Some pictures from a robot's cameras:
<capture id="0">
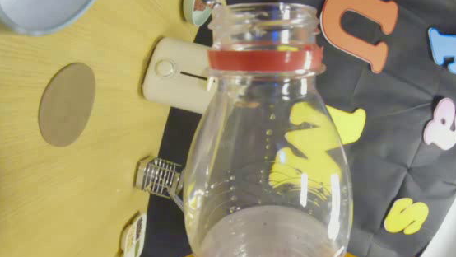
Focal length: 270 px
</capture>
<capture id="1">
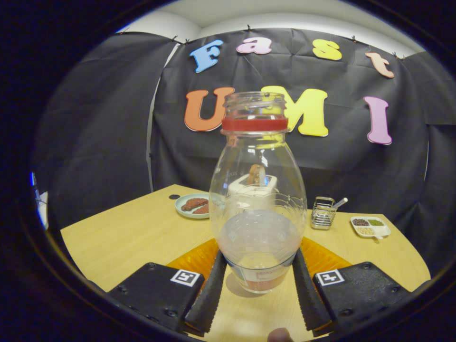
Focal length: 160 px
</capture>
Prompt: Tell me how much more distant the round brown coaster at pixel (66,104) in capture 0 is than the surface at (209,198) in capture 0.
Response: 190 mm

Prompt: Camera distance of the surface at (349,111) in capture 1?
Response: 526 mm

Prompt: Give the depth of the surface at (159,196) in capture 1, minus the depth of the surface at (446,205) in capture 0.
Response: -270 mm

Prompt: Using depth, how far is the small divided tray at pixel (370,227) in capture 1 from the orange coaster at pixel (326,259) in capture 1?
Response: 451 mm

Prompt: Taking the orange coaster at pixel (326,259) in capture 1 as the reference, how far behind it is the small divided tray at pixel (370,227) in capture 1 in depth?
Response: 225 mm

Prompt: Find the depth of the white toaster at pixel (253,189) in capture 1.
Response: 81 mm

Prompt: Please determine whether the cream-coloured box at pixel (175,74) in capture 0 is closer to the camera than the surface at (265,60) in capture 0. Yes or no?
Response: No

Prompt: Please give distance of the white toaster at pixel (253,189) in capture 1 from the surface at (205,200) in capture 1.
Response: 552 mm

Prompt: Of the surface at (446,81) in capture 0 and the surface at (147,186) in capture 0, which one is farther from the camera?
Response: The surface at (446,81) in capture 0

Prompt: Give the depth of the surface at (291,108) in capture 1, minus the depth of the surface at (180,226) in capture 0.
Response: -193 mm

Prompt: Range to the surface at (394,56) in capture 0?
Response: 862 mm

